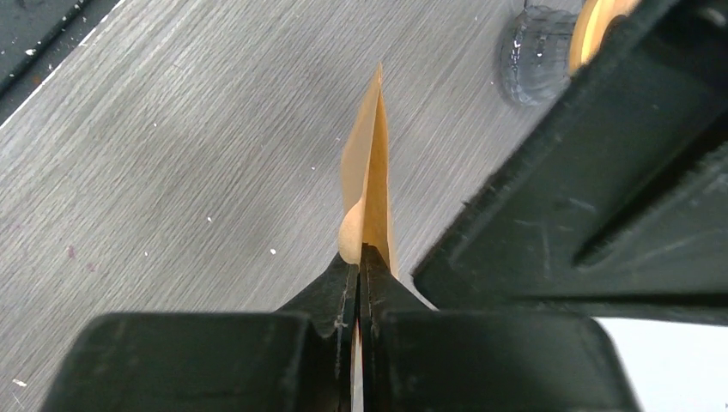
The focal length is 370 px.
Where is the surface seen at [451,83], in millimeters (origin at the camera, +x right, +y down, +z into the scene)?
(91, -131, 391)

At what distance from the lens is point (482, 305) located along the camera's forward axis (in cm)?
8.8

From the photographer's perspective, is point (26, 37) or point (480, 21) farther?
point (480, 21)

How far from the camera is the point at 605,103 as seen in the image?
0.064 meters

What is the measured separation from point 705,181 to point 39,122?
300mm

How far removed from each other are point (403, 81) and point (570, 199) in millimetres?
307

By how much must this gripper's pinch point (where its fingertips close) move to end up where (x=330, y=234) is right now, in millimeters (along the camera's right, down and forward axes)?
(-30, 9, 205)

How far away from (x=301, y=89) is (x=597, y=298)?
27.3cm

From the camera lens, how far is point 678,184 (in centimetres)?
6.3

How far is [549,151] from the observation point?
2.78 inches

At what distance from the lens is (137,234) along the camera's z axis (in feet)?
0.860

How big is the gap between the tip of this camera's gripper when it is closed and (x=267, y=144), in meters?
0.180

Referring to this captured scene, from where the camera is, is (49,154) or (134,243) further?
(134,243)

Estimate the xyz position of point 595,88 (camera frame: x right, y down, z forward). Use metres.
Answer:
(0.040, -0.020, 0.064)

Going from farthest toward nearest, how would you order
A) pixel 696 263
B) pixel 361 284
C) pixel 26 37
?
pixel 26 37, pixel 361 284, pixel 696 263

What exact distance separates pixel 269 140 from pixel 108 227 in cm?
12.8

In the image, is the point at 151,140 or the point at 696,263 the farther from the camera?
the point at 151,140

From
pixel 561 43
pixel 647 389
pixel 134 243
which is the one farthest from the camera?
pixel 647 389

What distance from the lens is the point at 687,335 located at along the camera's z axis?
538 mm

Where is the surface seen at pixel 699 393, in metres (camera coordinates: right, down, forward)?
(0.451, 0.252, 0.499)

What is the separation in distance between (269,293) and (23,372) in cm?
16.9

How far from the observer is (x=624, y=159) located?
0.066 metres

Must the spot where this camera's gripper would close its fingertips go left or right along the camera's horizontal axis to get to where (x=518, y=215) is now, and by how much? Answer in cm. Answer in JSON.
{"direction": "right", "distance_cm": 3.5}

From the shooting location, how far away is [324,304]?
3.26 inches

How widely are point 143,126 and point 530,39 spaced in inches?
14.70

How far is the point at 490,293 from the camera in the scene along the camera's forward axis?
0.283 ft

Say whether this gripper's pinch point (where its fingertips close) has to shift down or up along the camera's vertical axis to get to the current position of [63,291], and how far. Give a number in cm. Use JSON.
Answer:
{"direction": "down", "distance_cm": 3.9}
